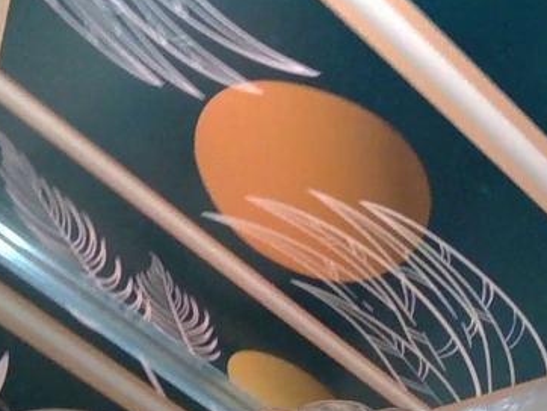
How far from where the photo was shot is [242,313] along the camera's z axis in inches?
29.10

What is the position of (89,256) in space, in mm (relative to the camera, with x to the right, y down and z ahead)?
(-242, 68, 807)

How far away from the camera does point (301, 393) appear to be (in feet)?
2.655

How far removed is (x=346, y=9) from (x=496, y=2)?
100 mm

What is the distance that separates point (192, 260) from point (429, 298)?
0.283 m

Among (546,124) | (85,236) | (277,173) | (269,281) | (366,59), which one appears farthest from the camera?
(85,236)

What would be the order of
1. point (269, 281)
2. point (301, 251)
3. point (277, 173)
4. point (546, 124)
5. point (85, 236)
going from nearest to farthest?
1. point (546, 124)
2. point (277, 173)
3. point (301, 251)
4. point (269, 281)
5. point (85, 236)

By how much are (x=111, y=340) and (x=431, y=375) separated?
17.99 inches

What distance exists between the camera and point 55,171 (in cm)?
70.9

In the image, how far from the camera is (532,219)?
0.460m

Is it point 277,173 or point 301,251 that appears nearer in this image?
point 277,173

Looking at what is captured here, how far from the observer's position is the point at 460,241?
1.664ft

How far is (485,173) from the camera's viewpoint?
17.82 inches

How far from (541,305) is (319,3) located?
320 millimetres

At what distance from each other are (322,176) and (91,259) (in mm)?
409

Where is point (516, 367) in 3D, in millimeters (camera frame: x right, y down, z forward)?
(249, 166, 581)

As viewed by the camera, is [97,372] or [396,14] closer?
[396,14]

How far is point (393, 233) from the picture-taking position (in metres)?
0.537

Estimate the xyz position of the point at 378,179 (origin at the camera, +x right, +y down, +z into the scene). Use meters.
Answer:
(0.089, -0.022, 0.505)

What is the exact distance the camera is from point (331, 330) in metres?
0.679

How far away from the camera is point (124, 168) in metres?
0.648

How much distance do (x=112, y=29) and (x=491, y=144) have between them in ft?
1.069

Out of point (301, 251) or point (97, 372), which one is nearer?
point (301, 251)
